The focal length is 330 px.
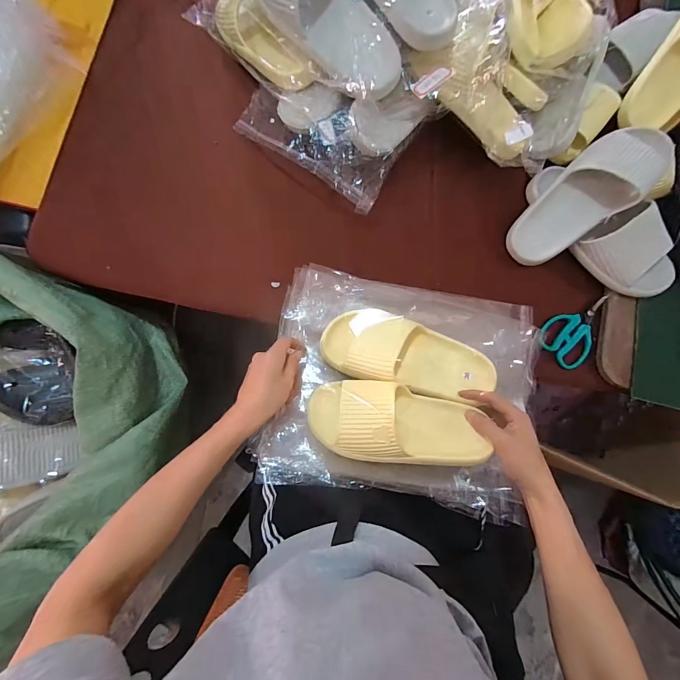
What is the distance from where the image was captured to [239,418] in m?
0.393

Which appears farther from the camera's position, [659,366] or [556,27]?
[659,366]

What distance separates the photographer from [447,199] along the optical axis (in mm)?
582

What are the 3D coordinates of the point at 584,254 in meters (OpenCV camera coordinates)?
(0.412, -0.145, 0.559)

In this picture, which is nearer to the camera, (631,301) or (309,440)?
(309,440)

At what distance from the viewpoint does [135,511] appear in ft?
1.076

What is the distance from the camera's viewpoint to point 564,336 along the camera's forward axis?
1.839 feet

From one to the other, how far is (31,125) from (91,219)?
23.7 cm

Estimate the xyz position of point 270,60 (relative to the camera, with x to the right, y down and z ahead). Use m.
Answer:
(-0.103, -0.417, 0.494)

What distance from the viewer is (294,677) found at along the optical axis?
200mm

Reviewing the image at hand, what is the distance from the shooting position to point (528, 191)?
59.0 centimetres

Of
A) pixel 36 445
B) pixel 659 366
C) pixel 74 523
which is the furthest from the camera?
pixel 659 366

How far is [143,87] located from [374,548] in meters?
0.764

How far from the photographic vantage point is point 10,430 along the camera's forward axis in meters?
0.531

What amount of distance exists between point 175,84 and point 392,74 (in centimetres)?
36.6

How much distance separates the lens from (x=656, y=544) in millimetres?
711

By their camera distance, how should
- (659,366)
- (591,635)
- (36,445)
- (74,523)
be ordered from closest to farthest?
(591,635), (74,523), (36,445), (659,366)

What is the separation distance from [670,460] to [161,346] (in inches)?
41.94

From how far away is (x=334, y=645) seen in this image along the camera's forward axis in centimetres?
23.6

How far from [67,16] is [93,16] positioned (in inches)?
1.63

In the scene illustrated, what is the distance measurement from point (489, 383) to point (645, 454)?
60.6cm

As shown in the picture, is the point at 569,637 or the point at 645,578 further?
the point at 645,578

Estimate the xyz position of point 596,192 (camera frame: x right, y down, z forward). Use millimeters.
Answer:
(440, -252, 568)
